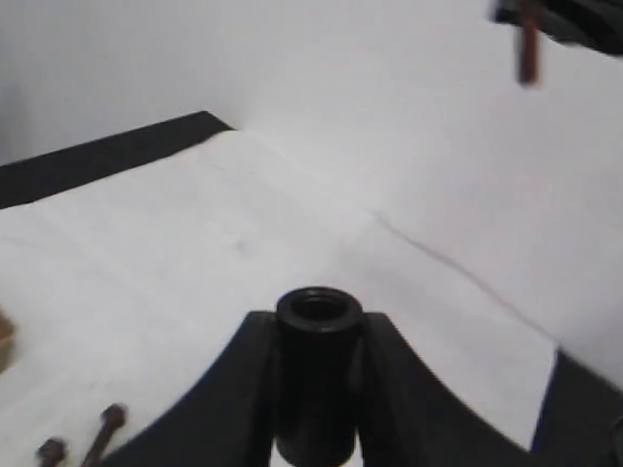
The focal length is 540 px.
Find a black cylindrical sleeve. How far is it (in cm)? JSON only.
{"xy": [317, 405], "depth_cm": 10.2}
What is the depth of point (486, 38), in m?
0.616
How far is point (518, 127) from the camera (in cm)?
64.3
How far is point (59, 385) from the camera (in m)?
0.461
